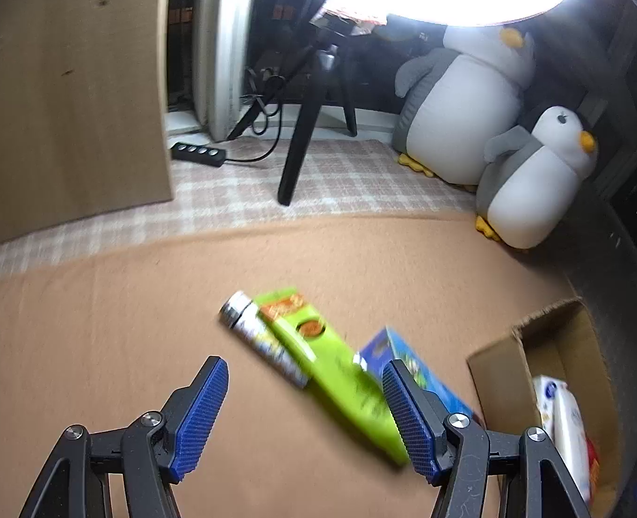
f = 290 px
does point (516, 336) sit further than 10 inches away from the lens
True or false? false
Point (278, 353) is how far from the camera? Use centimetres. 17.4 centimetres.
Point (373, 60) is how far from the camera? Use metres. Estimated at 0.315 metres.
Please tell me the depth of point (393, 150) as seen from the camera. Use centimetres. The depth is 37.6 centimetres.
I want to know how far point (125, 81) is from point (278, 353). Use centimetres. roughly 22.7 centimetres
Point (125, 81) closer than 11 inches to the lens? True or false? true
